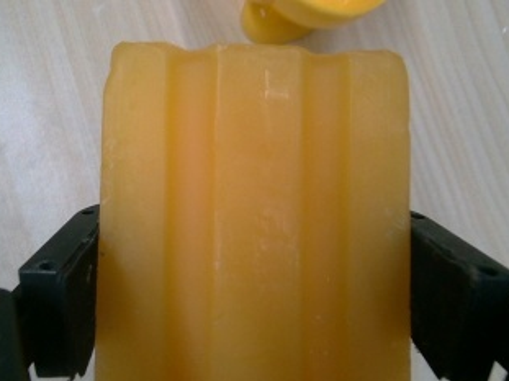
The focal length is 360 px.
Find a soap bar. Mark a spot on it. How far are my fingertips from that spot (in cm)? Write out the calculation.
Where the fingertips would meet: pixel (238, 216), depth ≈ 11.2 cm
Soap bar: pixel (256, 221), depth ≈ 7.0 cm
Ahead = object depth - fingertip depth = 7.0 - 11.2 = -4.2 cm
Right of the fingertips ≈ 0.0 cm
Down from the fingertips ≈ -0.1 cm
Total distance = √(ahead² + right² + down²) = √((-4.2)² + 0.0² + (-0.1)²) = 4.2 cm
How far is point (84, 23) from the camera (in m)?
0.17
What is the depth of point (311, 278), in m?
0.07
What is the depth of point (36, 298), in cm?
6.2
